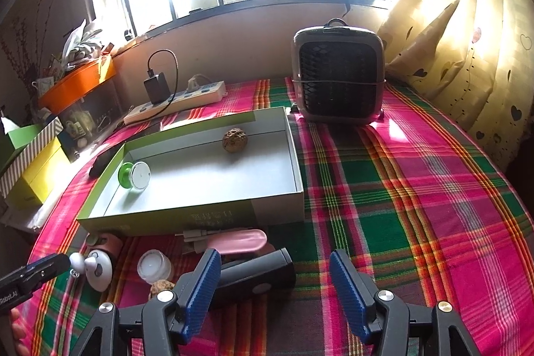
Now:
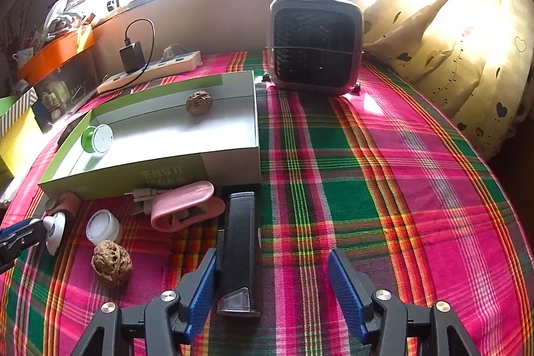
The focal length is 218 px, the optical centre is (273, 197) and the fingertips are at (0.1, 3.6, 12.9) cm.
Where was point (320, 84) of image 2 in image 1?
[347, 116]
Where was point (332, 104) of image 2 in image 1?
[360, 135]
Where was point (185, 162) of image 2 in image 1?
[235, 207]
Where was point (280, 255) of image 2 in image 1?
[326, 287]
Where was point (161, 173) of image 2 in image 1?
[210, 216]
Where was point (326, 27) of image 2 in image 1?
[348, 59]
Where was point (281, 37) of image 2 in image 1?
[307, 71]
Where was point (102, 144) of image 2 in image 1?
[141, 181]
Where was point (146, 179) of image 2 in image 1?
[195, 220]
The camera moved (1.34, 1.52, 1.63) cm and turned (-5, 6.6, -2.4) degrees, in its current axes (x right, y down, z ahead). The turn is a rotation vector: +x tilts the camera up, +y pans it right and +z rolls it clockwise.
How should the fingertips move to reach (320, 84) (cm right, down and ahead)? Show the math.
Same point in image 1: (347, 116)
Lens distortion: too large to triangulate
Depth by eye ≈ 23.4 cm
Right of the camera ≈ 5.7 cm
Down from the camera ≈ -13.8 cm
From the fingertips = (right, down, depth) − fingertips = (5.7, -13.8, 23.4) − (0.1, 3.6, 12.9) = (5.6, -17.4, 10.5) cm
Would the fingertips close on that exact spot? no
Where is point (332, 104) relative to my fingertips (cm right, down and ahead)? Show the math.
Same point in image 1: (360, 135)
Lens distortion: too large to triangulate
Depth by eye ≈ 23.6 cm
Right of the camera ≈ 7.1 cm
Down from the camera ≈ -11.1 cm
From the fingertips = (right, down, depth) − fingertips = (7.1, -11.1, 23.6) − (0.1, 3.6, 12.9) = (7.0, -14.7, 10.7) cm
Would the fingertips close on that exact spot? no
